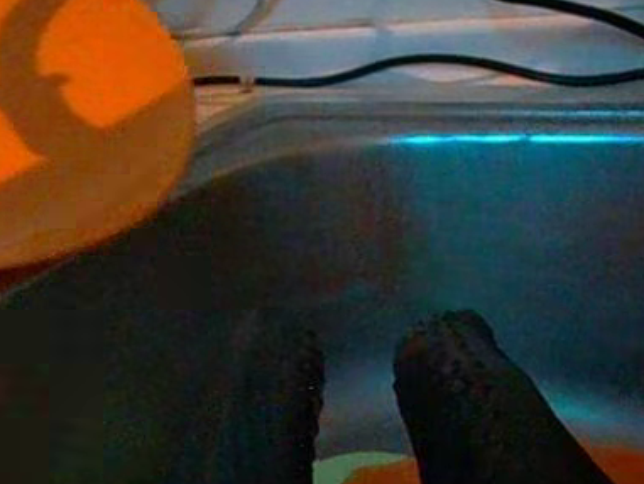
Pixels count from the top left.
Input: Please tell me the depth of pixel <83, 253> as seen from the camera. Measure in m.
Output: Roughly 0.268 metres.
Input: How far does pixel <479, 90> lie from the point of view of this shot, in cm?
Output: Roughly 40.1 centimetres.
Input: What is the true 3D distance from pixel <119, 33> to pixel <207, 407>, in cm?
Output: Roughly 32.4 centimetres.
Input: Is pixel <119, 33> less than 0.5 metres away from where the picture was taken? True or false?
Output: True.
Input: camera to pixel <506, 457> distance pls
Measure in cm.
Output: Roughly 6.6 centimetres.
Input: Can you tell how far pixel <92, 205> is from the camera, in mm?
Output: Roughly 271 millimetres.
